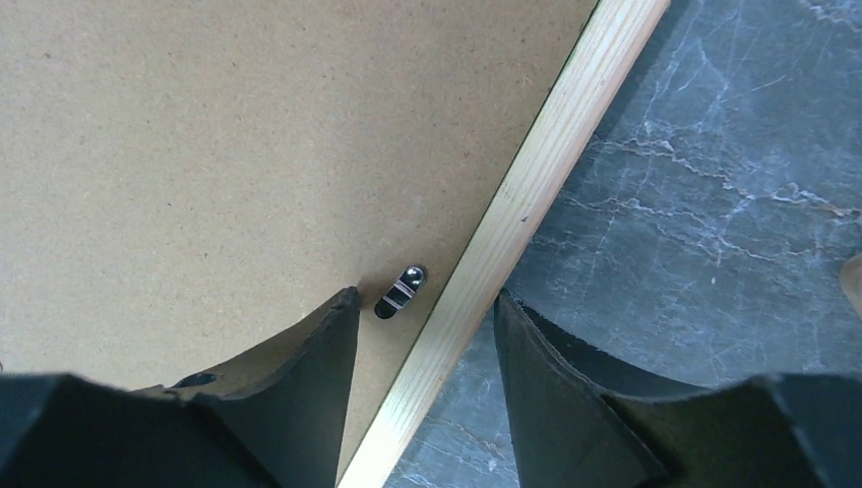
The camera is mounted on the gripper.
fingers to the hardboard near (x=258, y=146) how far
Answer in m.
0.076 m.
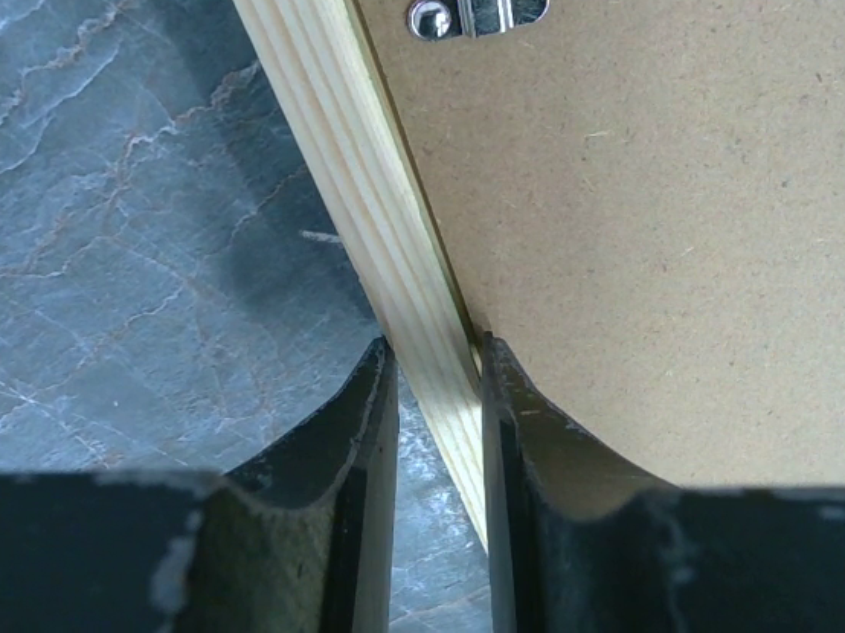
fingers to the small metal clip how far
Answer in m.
0.071 m.
